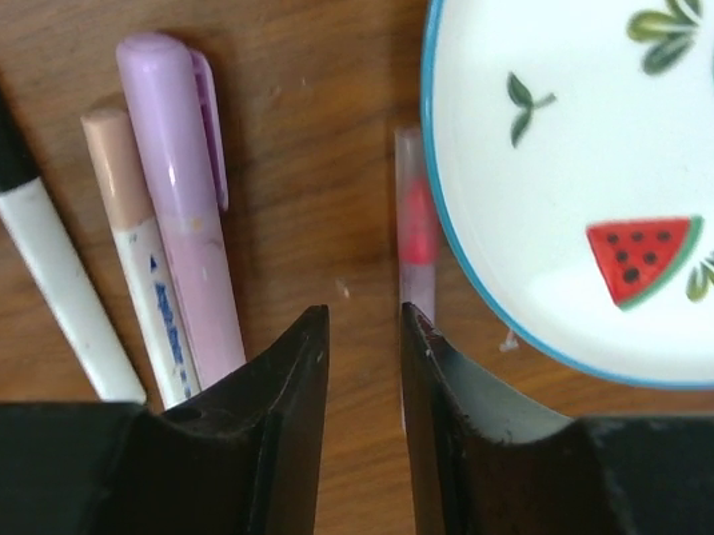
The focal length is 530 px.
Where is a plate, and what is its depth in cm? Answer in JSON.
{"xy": [603, 86], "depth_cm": 13.5}
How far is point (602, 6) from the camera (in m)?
0.125
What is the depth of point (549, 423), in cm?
7.2
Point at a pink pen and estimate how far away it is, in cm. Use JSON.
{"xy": [167, 79], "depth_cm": 11.4}
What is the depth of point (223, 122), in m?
0.140
